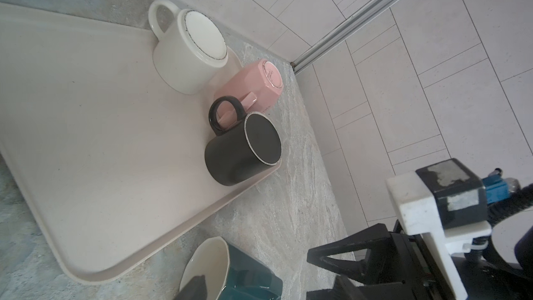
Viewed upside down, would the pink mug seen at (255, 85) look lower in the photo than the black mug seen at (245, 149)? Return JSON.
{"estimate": "yes"}
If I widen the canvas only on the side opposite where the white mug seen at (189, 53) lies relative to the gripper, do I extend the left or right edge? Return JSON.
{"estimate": "right"}
